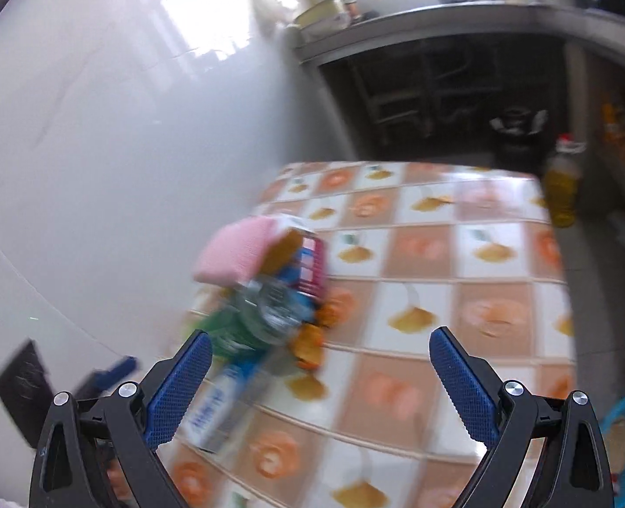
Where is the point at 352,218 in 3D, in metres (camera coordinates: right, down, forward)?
(0.064, -0.057, 0.430)

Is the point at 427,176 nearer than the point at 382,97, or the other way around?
the point at 427,176

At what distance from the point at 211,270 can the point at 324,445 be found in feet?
0.665

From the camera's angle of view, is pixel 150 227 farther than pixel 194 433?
Yes

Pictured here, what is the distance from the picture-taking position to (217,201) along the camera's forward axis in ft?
1.921

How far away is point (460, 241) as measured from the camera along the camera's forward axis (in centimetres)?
30.3

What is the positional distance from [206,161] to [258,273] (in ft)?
1.401

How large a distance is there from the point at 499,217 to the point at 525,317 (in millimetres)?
151

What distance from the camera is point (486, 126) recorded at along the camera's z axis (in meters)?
1.003

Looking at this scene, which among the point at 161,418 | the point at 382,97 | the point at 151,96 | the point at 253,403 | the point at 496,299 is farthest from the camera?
the point at 382,97

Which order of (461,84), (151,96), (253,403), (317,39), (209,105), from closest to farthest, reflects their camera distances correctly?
(253,403)
(151,96)
(209,105)
(317,39)
(461,84)

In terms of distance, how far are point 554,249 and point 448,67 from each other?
45.21 inches

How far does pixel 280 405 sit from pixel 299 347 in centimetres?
6.9

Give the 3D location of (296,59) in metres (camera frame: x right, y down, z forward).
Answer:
(-0.068, -0.755, 0.860)

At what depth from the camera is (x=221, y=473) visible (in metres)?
0.217

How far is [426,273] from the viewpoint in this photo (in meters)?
0.297

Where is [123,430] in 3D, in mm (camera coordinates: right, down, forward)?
(-50, 45, 46)

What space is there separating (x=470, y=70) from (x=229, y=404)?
141.8 centimetres

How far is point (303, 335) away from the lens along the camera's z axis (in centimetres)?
28.6

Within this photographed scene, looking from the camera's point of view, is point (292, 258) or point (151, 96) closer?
point (292, 258)

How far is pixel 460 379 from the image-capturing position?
7.4cm

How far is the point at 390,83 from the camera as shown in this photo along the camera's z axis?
1.190m

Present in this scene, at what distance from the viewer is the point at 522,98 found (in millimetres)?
806
